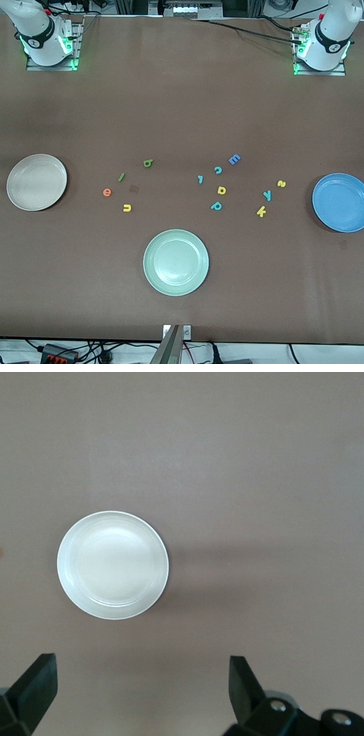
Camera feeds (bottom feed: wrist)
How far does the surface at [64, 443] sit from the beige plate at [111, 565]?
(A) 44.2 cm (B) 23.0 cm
B
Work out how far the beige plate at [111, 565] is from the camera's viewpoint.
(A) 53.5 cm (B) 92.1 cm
A
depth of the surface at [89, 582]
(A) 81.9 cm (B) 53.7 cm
B
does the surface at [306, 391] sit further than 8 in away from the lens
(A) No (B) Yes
B
